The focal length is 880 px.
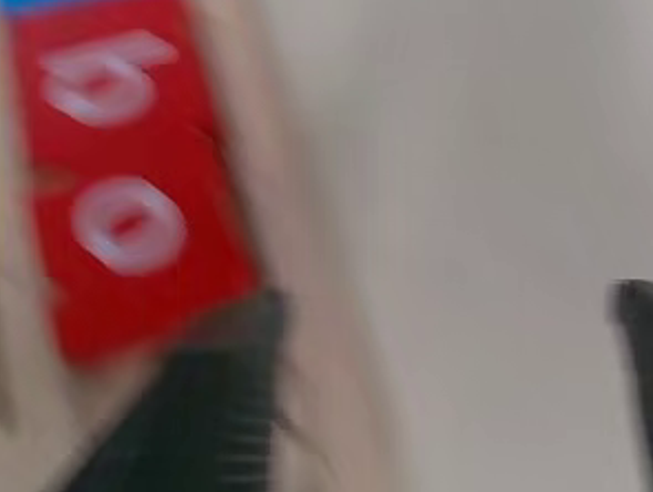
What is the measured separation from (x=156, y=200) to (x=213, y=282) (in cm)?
1.5

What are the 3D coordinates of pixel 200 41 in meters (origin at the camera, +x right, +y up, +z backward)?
(-0.020, 0.033, -0.143)

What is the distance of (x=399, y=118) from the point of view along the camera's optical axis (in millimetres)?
149

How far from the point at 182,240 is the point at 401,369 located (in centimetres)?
3.8

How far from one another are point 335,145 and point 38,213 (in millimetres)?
48

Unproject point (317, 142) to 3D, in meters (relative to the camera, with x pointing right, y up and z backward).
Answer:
(-0.001, 0.017, -0.148)

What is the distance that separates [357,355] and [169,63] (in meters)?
0.054

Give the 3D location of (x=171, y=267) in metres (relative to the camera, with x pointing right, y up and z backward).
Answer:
(-0.021, -0.003, -0.126)

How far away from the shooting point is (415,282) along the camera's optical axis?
0.139 meters

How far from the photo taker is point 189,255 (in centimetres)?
12.6

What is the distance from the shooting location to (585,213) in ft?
0.463

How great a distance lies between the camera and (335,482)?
0.129 meters

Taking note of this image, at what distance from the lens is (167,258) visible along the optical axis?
0.126 meters

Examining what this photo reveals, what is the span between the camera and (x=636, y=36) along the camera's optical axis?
0.151 metres

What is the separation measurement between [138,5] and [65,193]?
3.3 cm

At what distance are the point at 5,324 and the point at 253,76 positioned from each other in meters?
0.056

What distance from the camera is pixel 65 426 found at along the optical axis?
12.4 cm

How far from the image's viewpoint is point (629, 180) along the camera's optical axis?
143 millimetres
